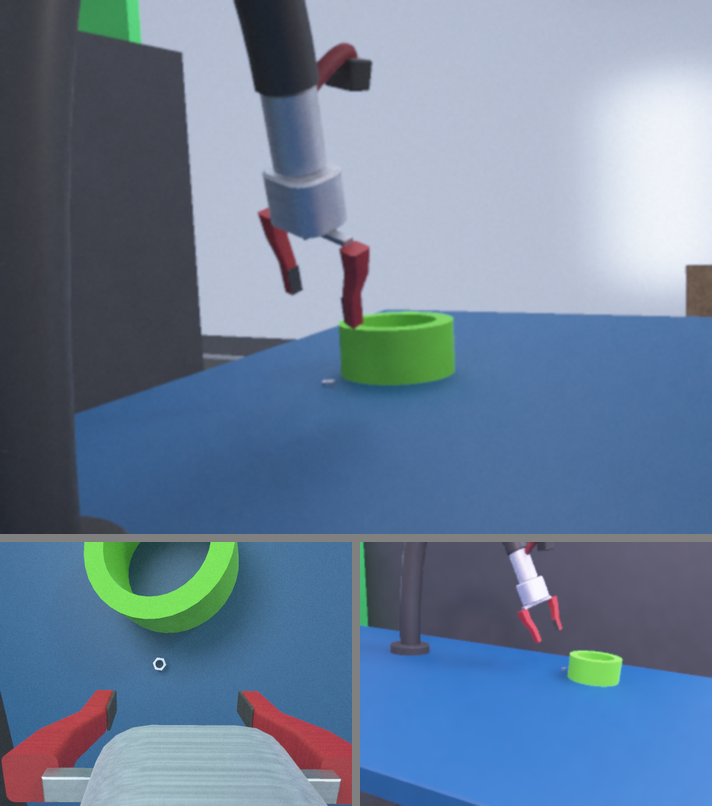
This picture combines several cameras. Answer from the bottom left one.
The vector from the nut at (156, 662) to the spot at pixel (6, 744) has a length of 25 in.
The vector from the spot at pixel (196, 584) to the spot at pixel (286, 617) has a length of 3 in.
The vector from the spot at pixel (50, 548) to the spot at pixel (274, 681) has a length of 9 in.
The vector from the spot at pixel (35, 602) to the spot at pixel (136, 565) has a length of 4 in.
